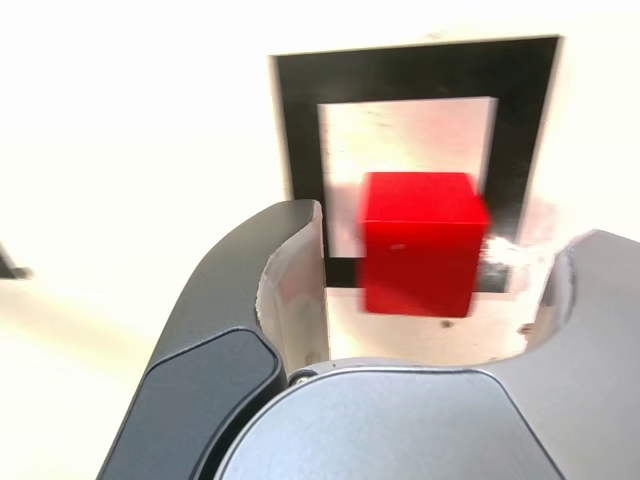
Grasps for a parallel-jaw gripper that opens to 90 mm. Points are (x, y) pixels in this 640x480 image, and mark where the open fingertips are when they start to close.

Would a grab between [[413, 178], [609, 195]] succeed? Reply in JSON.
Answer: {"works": false, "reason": "finger_hits_object"}

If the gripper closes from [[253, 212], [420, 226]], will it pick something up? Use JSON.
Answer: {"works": false, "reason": "finger_hits_object"}

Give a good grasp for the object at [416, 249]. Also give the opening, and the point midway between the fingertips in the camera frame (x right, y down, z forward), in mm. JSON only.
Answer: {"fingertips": [[339, 226], [493, 232]], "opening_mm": 62, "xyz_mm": [40, -5, 161]}

